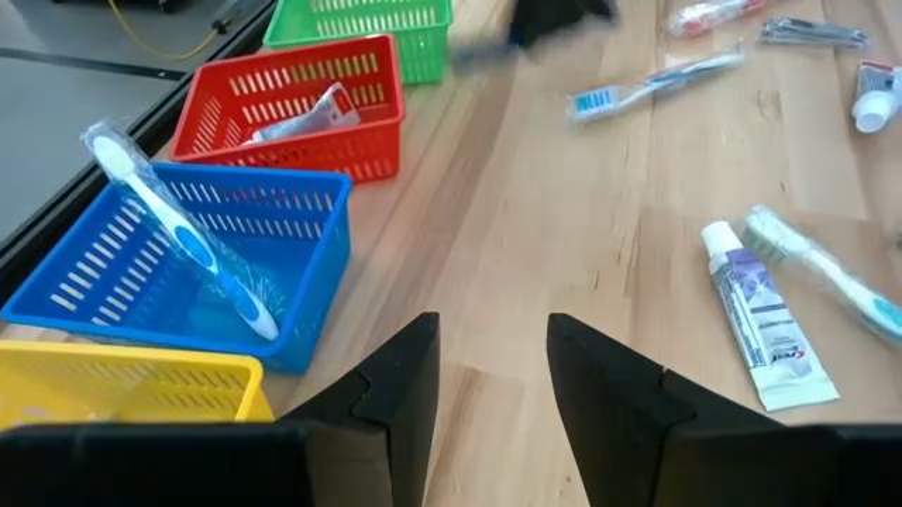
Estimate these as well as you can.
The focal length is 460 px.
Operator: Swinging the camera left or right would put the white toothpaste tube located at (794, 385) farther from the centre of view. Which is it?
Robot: left
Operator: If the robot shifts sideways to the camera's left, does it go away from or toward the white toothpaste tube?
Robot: away from
